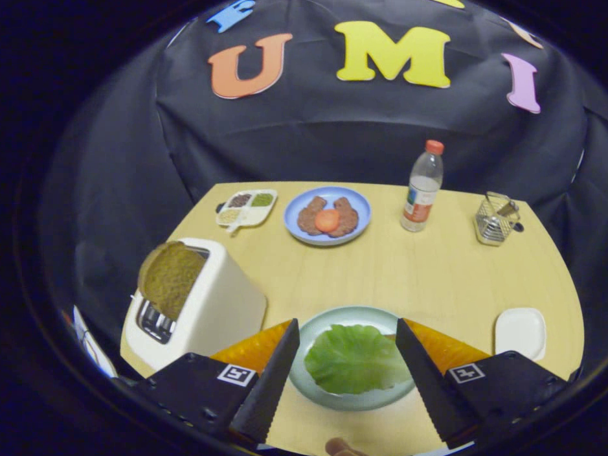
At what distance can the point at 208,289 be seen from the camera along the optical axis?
0.683ft

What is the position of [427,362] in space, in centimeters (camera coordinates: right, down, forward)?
(5.5, 7.6, 6.6)

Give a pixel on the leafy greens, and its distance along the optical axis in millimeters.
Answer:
[353, 358], 228 millimeters

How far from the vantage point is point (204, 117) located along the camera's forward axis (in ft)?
2.040

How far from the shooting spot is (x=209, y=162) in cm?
76.4

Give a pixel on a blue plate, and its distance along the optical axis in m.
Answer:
[295,227], 0.482 m

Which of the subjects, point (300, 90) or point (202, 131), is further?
point (202, 131)

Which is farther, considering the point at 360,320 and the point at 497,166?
the point at 497,166

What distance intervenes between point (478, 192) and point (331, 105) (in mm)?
668

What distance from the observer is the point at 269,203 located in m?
0.567

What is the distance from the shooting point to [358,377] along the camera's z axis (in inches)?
7.97

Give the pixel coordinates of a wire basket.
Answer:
[496, 220]

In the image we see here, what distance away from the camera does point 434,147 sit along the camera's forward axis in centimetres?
28.9

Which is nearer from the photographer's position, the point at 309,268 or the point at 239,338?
the point at 239,338

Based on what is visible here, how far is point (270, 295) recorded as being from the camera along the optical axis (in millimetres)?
370

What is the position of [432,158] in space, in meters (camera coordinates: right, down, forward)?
(0.224, -0.149, 0.304)

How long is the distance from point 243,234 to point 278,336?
16.45 inches

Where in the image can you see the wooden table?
(395,275)

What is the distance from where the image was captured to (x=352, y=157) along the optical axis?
0.659 m

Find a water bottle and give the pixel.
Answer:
(423, 186)

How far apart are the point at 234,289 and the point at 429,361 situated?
24.4 centimetres

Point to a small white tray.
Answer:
(520, 332)

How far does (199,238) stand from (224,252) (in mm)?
344
